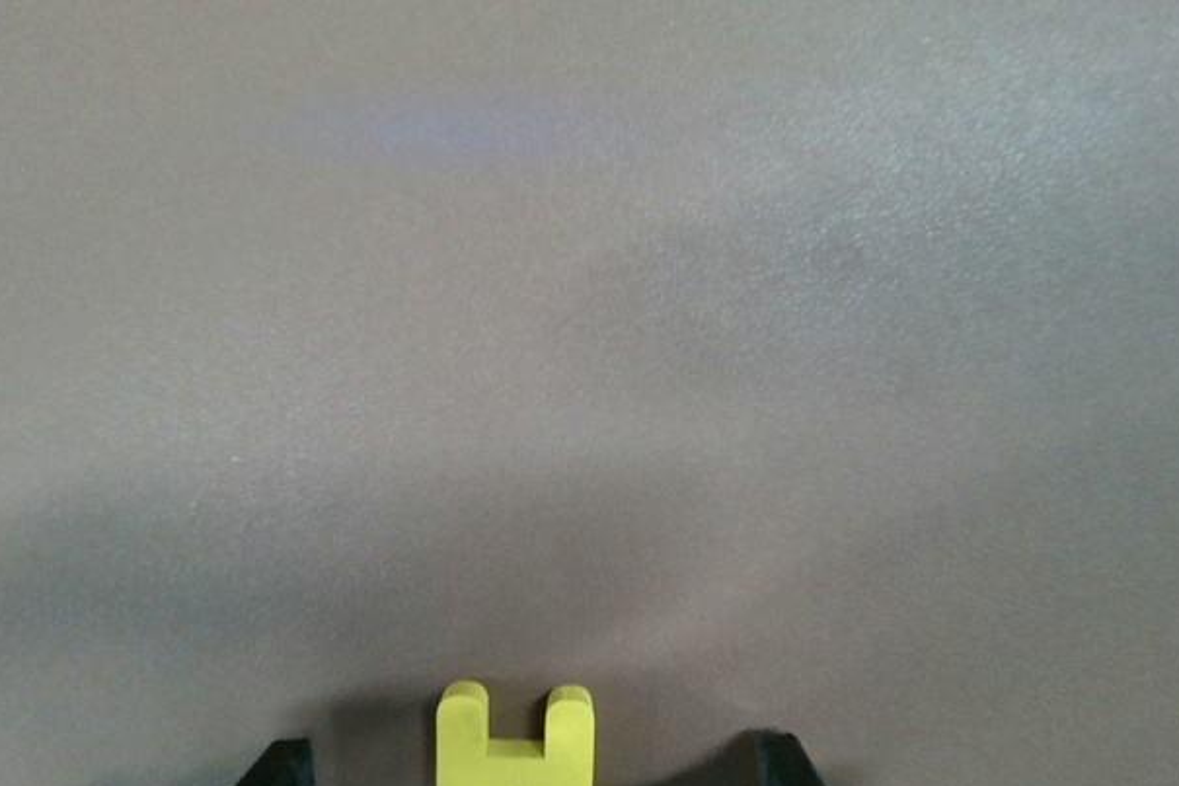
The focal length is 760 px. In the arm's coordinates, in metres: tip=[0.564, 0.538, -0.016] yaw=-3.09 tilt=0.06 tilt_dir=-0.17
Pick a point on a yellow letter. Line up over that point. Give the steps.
Yellow letter: at (480, 769)
Going straight down, the gripper lands at: (537, 745)
Offset right in the image ≈ -0.008 m
Offset up in the image ≈ 0.007 m (as if seen from straight overhead; perspective puts the point's pixel below the landing spot)
Image right, in the arm's axes = (cos(yaw), sin(yaw)) = (cos(-3.09), sin(-3.09)) = (-0.999, -0.052)
Image up, in the arm's axes = (-sin(yaw), cos(yaw)) = (0.052, -0.999)
Move = offset right × image right + offset up × image up = -0.008 × (-0.999, -0.052) + 0.007 × (0.052, -0.999) = (0.008, -0.007) m
Target = tip + move = (0.564, 0.538) + (0.008, -0.007) = (0.572, 0.531) m
Length of the move = √(0.008² + (-0.007)²) = 0.011 m
Lined up before moving (within 0.02 m)? 0.011 < 0.02, so yes
